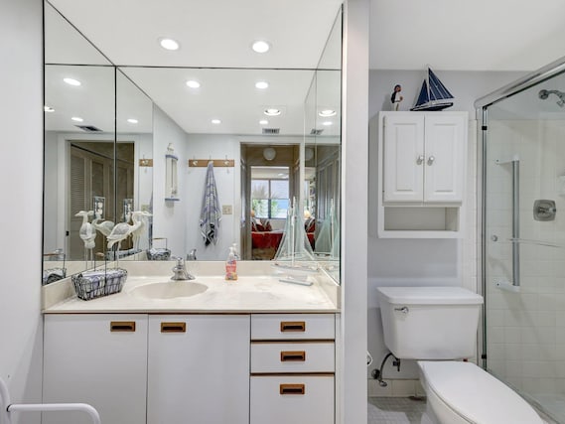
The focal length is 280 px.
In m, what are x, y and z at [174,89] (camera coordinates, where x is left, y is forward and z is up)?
(0.75, 1.88, 0.85)

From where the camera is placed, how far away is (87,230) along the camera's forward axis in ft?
5.04

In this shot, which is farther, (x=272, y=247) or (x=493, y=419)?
(x=272, y=247)

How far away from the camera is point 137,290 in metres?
1.66

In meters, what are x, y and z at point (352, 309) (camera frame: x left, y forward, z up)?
(-0.32, 1.30, -0.45)

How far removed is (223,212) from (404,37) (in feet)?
5.21

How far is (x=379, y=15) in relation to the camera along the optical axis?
150 centimetres

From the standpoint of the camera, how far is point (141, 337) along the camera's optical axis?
1.30 meters

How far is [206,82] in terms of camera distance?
187 centimetres

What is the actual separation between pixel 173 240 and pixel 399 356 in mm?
1690

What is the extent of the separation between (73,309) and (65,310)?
0.04 m

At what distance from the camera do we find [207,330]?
1.32 m

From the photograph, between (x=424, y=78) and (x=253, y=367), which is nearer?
(x=253, y=367)

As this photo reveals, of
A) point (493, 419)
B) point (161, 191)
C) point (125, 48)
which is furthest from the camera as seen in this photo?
point (161, 191)

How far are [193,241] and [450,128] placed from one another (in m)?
1.89

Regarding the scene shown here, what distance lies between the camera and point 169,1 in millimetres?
1253

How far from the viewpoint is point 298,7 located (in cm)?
130

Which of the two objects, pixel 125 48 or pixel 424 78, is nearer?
pixel 125 48

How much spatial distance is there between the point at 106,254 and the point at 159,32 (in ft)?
4.46

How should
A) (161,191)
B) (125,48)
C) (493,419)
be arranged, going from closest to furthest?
(493,419) < (125,48) < (161,191)

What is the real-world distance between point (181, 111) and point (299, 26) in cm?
98

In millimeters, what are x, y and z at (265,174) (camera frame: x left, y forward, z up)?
(127, 1995, 273)

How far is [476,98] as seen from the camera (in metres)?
2.11
